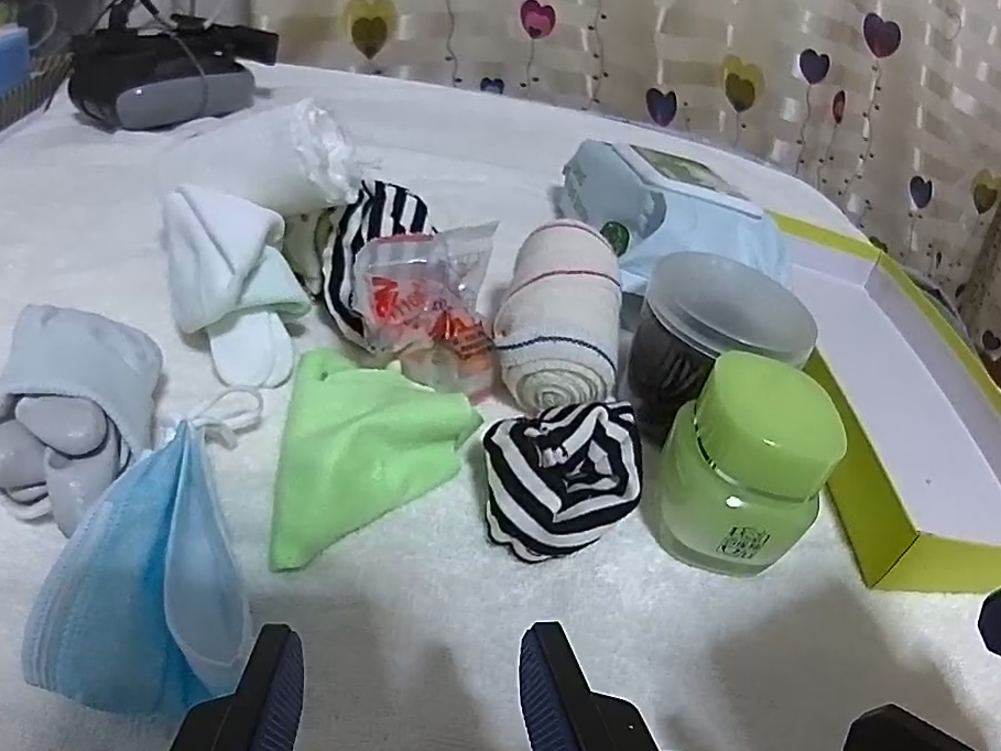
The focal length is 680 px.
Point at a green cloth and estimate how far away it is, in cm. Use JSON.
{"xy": [368, 441], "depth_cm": 20.8}
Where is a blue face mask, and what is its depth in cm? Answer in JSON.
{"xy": [142, 610], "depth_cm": 14.8}
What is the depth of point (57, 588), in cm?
14.4
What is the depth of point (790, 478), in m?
0.18
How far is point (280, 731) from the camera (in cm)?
9.9
